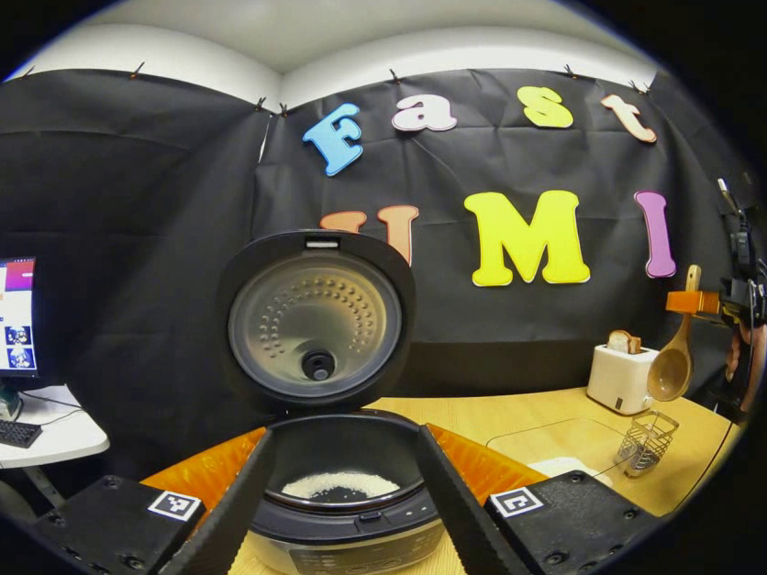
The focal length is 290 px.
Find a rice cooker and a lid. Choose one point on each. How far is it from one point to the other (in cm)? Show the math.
Rice cooker: pixel (342, 517), depth: about 16.1 cm
Lid: pixel (316, 320), depth: about 31.4 cm
Gap in the image plane: about 16.2 cm
Depth gap = 31.4 - 16.1 = 15.3 cm
Straight-line distance = sqrt(gap in the image plane^2 + depth gap^2) = sqrt(16.2^2 + 15.3^2) = 22.3 cm
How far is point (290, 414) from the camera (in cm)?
32.9
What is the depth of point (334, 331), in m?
0.324
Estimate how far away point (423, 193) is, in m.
0.767
